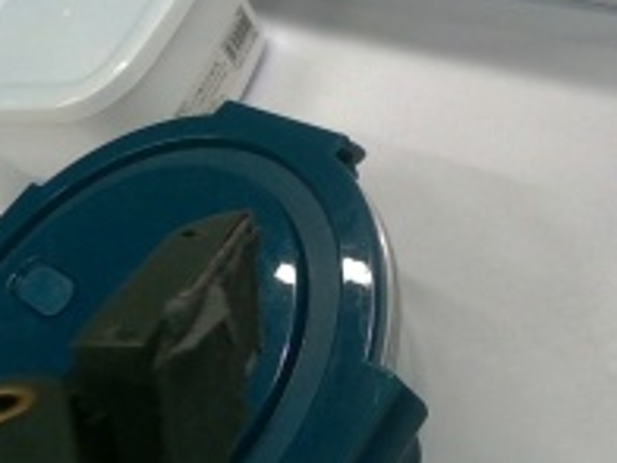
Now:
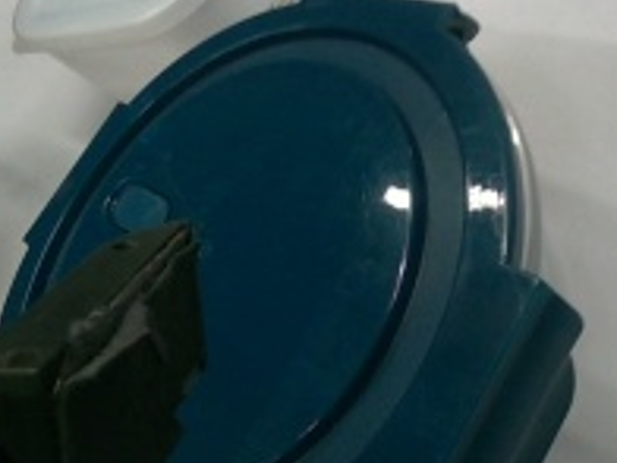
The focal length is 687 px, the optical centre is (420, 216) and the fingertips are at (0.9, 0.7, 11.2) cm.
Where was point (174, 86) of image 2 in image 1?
[89, 174]
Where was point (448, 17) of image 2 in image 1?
[340, 145]
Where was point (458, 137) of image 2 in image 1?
[338, 249]
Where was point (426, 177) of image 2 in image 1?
[309, 280]
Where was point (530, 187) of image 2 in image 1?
[394, 297]
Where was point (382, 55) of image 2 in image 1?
[280, 170]
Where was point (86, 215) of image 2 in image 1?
out of view
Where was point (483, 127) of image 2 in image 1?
[359, 244]
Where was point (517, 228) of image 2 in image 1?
[380, 331]
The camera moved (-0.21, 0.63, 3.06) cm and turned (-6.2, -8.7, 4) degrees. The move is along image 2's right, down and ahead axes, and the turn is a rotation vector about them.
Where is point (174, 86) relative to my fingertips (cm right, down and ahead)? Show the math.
Same point in image 1: (89, 174)
Lens distortion: small
With the camera's turn undone = (89, 174) rotated by (6.2, 8.7, -4) degrees = (202, 122)
Parallax in y = 122 − 86 = 36 px
Pixels from centre = 122 − 216 = -94 px
Depth = (focal length × move down − pixels from centre × move ahead) / parallax = (687 × 0.63 − (-94) × 3.06) / 36 = (432.81 − (-287.64)) / 36 = 720.45 / 36 = 20.0 cm
Right of the camera = (x − centre x) × depth / focal length = (174 − 420) × 20.0 / 687 = -7.2 cm
Down from the camera = (y − centre y) × depth / focal length = (86 − 216) × 20.0 / 687 = -3.8 cm
From the fingertips = (right, down, depth) − fingertips = (-7.2, -3.8, 20.0) − (0.9, 0.7, 11.2) = (-8.1, -4.5, 8.8) cm
If I closed now, would that point be between the fingertips? no
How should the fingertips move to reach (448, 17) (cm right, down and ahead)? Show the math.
Same point in image 1: (340, 145)
Lens distortion: small
With the camera's turn undone = (340, 145) rotated by (6.2, 8.7, -4) degrees = (437, 72)
Parallax in y = 72 − 17 = 55 px
Pixels from centre = 72 − 216 = -144 px
Depth = (focal length × move down − pixels from centre × move ahead) / parallax = (687 × 0.63 − (-144) × 3.06) / 55 = (432.81 − (-440.64)) / 55 = 873.45 / 55 = 15.9 cm
Right of the camera = (x − centre x) × depth / focal length = (448 − 420) × 15.9 / 687 = 0.6 cm
Down from the camera = (y − centre y) × depth / focal length = (17 − 216) × 15.9 / 687 = -4.6 cm
From the fingertips = (right, down, depth) − fingertips = (0.6, -4.6, 15.9) − (0.9, 0.7, 11.2) = (-0.3, -5.3, 4.7) cm
If I closed now, would that point be between the fingertips? no
